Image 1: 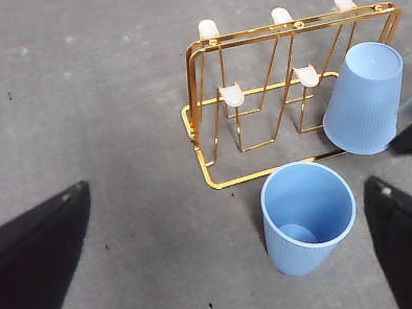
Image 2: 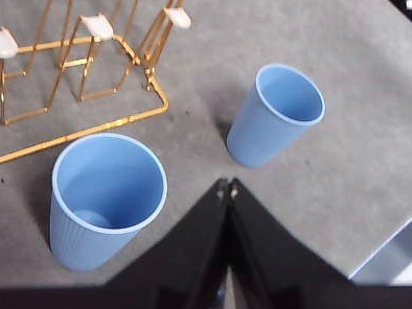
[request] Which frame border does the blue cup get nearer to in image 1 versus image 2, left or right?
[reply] right
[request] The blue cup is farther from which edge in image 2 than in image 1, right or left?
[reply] right
